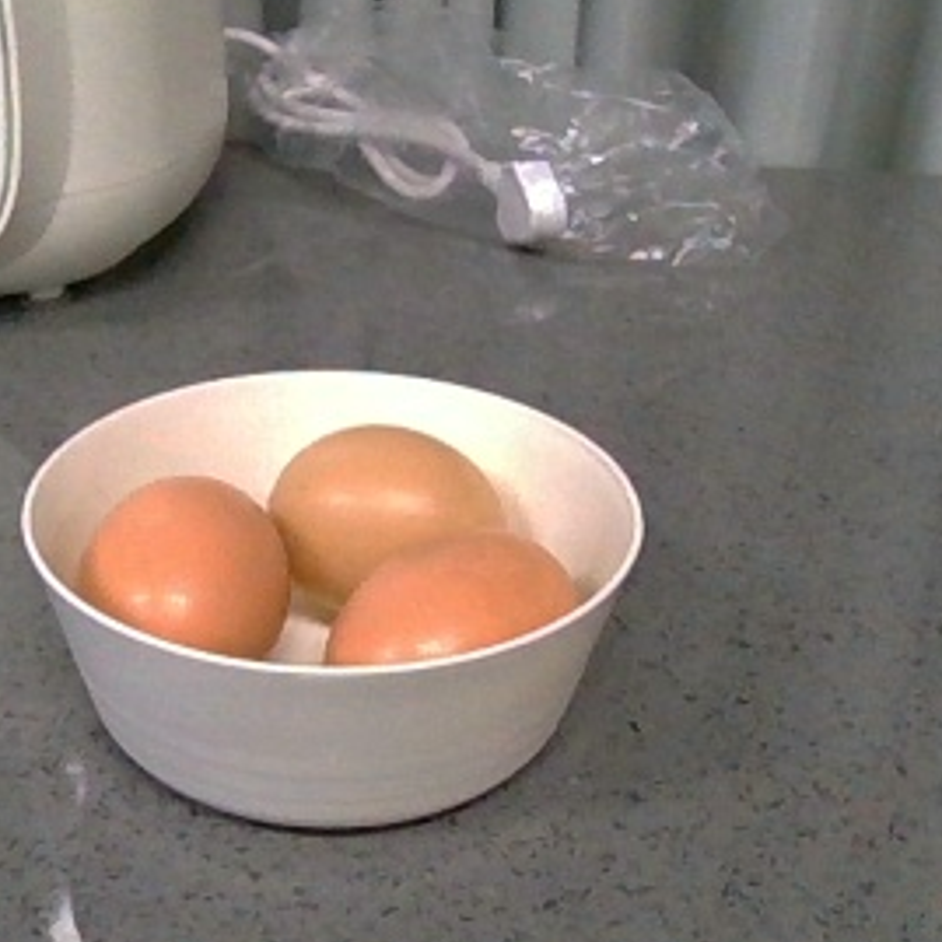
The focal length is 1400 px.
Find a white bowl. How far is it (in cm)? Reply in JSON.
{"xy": [288, 740], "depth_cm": 23.4}
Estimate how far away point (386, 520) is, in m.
0.29
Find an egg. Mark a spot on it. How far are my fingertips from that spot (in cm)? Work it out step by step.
Where the fingertips would meet: pixel (460, 877), depth: about 10.0 cm
Egg: pixel (187, 565), depth: about 26.4 cm
Ahead = object depth - fingertip depth = 26.4 - 10.0 = 16.4 cm
Right of the fingertips: about -3.9 cm
Down from the fingertips: about -2.2 cm
Straight-line distance = sqrt(ahead^2 + right^2 + down^2) = sqrt(16.4^2 + (-3.9)^2 + (-2.2)^2) = 17.0 cm
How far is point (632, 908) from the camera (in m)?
0.24
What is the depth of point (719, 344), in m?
0.47
